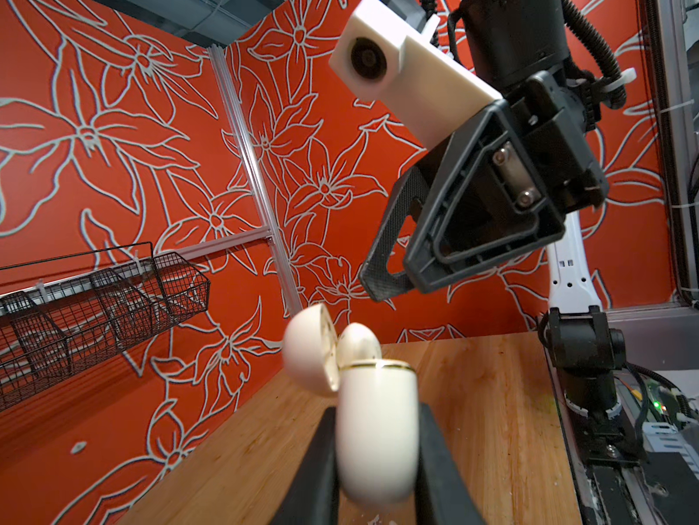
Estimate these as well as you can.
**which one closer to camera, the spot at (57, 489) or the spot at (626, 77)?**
The nearer one is the spot at (626, 77).

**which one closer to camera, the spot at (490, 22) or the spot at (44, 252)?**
The nearer one is the spot at (490, 22).

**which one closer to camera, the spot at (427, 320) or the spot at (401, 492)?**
The nearer one is the spot at (401, 492).

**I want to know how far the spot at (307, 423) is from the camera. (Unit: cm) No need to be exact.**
The depth is 63 cm.

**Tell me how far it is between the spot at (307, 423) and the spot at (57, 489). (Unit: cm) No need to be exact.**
I'd say 40 cm.

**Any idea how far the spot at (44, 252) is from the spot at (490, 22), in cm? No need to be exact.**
The distance is about 73 cm.

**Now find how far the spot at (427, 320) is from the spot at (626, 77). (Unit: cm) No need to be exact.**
~71 cm

